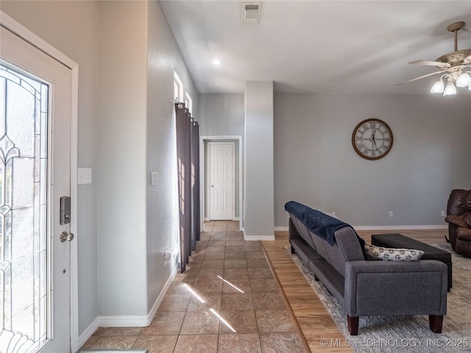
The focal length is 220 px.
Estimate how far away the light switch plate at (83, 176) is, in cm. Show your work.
Opposite edges: (84, 167), (84, 184)
Real span ≈ 12.9 cm
Span in pixels = 184 - 167 = 17 px
Depth = focal length * real span / span in pixels = 220 * 12.9 / 17 = 166.9 cm
